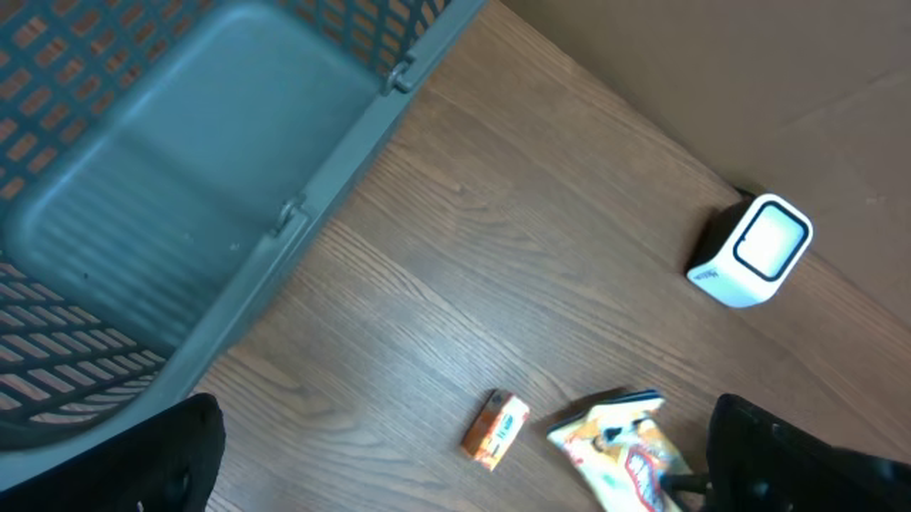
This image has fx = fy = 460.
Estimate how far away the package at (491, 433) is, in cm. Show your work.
True span: about 7.5 cm
Edge pixels: (475, 458), (516, 397)
Apparent span = sqrt((516 - 475)^2 + (458 - 397)^2) = 73 px
Distance = focal length * true span / apparent span = 460 * 7.5 / 73 = 47.3 cm
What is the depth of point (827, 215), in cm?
60.8
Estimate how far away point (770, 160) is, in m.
0.591
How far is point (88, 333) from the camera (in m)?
0.359
